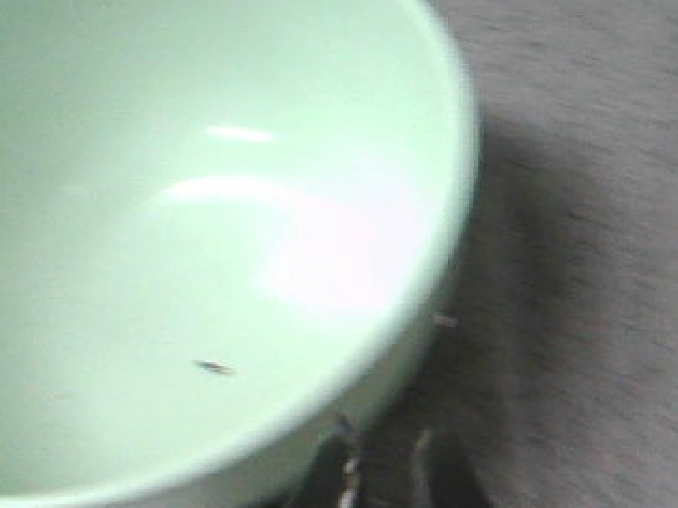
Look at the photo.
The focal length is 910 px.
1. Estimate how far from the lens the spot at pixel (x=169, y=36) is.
Around 12.5 inches.
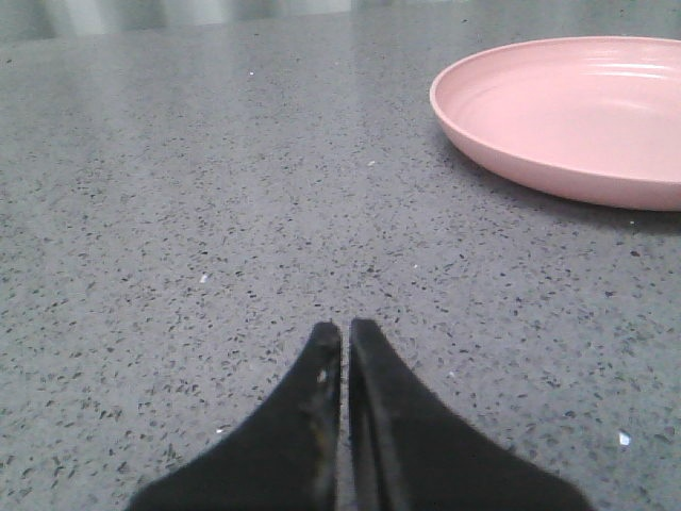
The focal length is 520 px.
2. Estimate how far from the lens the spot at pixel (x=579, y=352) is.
Around 6.9 inches.
